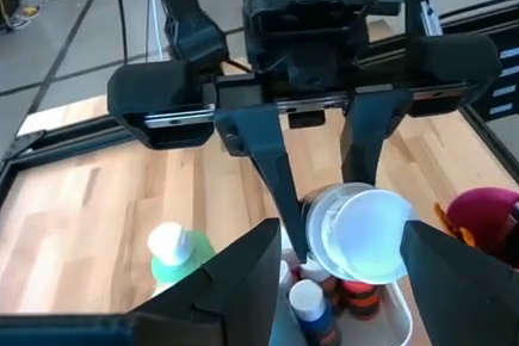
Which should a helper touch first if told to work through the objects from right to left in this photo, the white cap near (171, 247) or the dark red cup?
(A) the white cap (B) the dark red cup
B
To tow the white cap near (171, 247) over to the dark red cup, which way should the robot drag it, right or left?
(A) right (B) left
A
